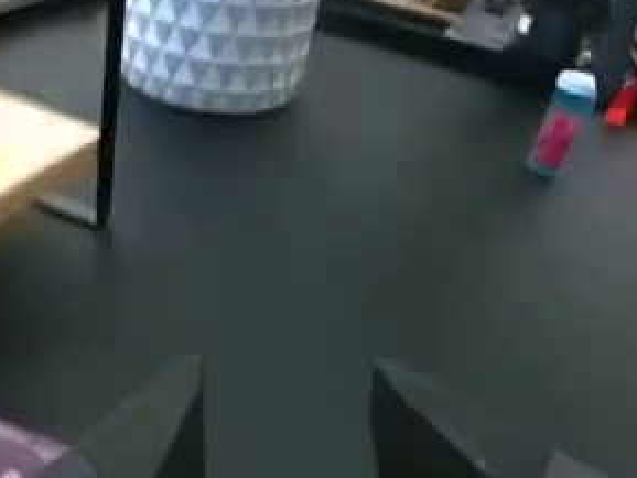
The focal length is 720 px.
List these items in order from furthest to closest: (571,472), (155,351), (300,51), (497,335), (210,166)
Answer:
1. (300,51)
2. (210,166)
3. (497,335)
4. (155,351)
5. (571,472)

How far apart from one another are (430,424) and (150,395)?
34 mm

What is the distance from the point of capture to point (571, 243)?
1.356ft

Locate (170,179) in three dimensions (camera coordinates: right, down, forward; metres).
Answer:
(-0.080, -0.032, 0.380)

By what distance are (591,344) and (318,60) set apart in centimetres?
33.4

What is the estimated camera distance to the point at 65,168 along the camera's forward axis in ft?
0.924

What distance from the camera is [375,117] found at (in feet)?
1.668

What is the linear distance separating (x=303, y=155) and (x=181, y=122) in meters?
0.079

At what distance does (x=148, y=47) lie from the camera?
1.434 ft

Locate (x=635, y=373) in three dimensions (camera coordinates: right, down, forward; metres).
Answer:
(0.137, 0.059, 0.328)

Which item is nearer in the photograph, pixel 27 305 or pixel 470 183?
pixel 27 305

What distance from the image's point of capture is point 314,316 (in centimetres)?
31.2

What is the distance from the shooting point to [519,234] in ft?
1.341

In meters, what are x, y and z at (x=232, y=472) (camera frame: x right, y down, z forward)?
(-0.029, 0.078, 0.234)

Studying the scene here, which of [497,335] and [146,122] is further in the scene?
[146,122]

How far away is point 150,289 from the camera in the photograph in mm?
303

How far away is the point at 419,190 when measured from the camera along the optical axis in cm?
42.9

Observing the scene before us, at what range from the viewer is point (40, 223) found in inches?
12.69

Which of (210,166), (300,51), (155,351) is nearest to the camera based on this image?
(155,351)

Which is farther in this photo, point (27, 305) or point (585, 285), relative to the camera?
point (585, 285)

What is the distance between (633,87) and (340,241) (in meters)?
0.361

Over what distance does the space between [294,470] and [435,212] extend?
20.7 cm

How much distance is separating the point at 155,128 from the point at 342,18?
0.293 metres
